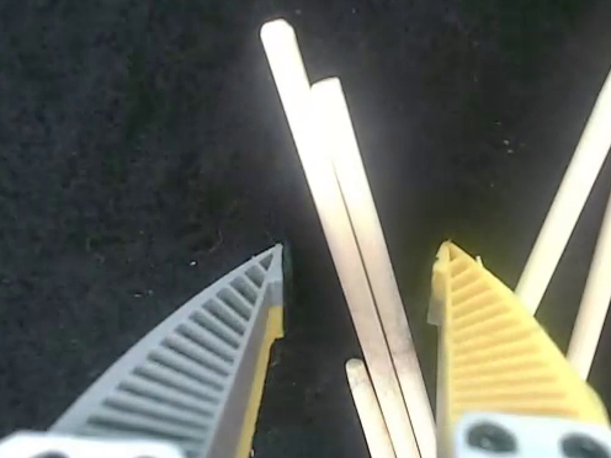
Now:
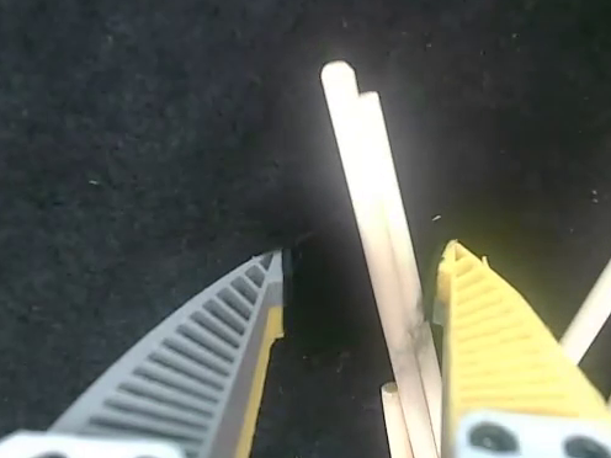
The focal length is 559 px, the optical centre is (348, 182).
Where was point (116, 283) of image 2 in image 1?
[33, 295]
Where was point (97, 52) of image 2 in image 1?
out of view
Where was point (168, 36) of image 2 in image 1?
[32, 40]
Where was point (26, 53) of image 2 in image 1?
out of view
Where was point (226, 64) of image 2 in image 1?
[95, 61]
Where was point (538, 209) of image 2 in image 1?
[451, 169]
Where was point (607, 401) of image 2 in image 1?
[566, 360]
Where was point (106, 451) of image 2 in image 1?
on the gripper
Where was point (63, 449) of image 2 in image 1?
on the gripper
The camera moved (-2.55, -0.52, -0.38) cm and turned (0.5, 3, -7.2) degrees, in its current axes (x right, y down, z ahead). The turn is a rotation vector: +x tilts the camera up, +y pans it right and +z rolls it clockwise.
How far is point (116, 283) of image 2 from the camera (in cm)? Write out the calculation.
Match in image 1: (33, 295)
Lens distortion: small
Without the rotation = (33, 295) rotated by (-0.5, -3, 7.2) degrees = (-20, 260)
Shift in x = -20 - 116 = -136 px
Pixels from centre = -20 - 348 = -368 px
Depth = (focal length * move right - pixels from centre * move ahead) / shift = (559 * (-2.55) - (-368) * (-0.38)) / (-136) = (-1425.45 - 139.84) / (-136) = -1565.29 / (-136) = 11.5 cm
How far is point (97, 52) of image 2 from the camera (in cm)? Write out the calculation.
Match in image 1: out of view, so can't triangulate
Depth ≈ 10.2 cm
